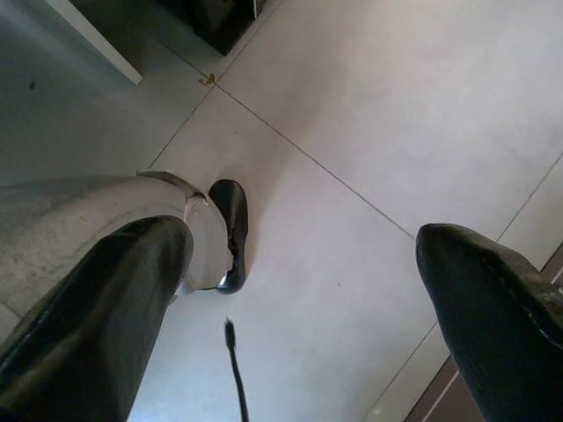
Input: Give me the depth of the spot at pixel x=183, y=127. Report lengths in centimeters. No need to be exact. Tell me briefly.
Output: About 62 cm from the camera.
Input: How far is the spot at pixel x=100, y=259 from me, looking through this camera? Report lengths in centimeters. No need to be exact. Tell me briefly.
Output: Estimated at 7 cm.
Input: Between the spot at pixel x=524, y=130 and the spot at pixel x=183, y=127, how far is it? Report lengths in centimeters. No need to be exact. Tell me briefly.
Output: Somewhere around 62 cm.
